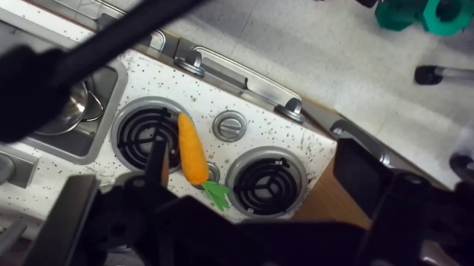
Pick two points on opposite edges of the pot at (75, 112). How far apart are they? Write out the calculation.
Actual span ≈ 10.8 cm
Edge pixels: (40, 134), (95, 95)
Span in pixels = √((95 − 40)² + (134 − 95)²) = 67 px
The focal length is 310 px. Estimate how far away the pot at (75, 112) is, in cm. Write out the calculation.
Distance from the camera = focal length × actual span / span in pixels = 310 × 10.8 / 67 = 50.0 cm
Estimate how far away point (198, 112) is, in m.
0.48
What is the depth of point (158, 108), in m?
0.47
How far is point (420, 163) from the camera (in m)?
1.14
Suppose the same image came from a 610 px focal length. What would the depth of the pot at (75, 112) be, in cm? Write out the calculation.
Distance from the camera = focal length × actual span / span in pixels = 610 × 10.8 / 67 = 98.3 cm
